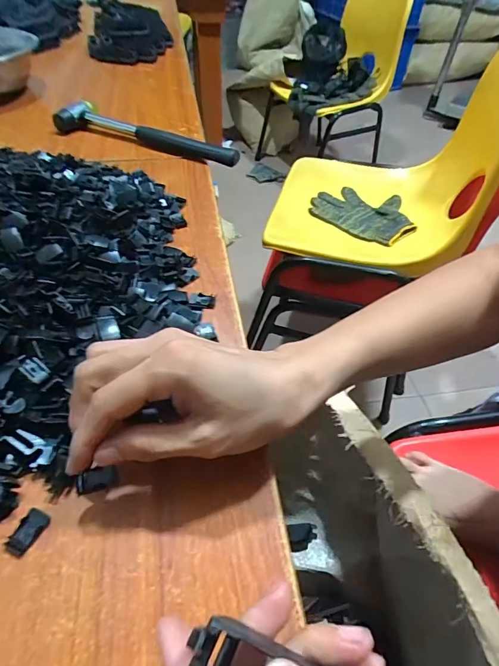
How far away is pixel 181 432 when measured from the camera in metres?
0.18

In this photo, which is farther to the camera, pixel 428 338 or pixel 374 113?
pixel 374 113

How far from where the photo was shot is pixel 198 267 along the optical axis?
13.18 inches

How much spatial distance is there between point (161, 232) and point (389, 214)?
55.4 cm

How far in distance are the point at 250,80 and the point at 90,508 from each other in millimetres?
1790

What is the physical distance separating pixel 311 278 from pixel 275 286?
0.07 meters

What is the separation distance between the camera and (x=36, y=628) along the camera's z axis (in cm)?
17.5

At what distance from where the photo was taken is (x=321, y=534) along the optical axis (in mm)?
457

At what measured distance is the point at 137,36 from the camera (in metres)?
0.69

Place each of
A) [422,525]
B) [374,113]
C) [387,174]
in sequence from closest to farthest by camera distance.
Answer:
[422,525] < [387,174] < [374,113]

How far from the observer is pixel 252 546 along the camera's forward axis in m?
0.20

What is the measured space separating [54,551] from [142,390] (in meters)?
0.10

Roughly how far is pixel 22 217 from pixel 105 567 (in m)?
0.26

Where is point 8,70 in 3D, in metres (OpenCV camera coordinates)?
(-0.355, -0.385, 0.578)

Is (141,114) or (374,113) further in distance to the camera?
(374,113)

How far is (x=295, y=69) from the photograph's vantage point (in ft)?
4.86

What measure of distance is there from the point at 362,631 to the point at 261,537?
6.8cm

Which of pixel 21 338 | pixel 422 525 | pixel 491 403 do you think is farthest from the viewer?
pixel 491 403

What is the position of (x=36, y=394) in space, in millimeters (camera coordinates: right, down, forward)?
(-125, 36, 230)

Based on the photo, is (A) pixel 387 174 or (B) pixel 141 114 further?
(A) pixel 387 174

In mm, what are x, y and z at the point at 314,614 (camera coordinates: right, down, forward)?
(73, 315, 440)

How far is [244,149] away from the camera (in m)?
1.82

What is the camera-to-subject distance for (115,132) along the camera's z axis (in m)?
0.48
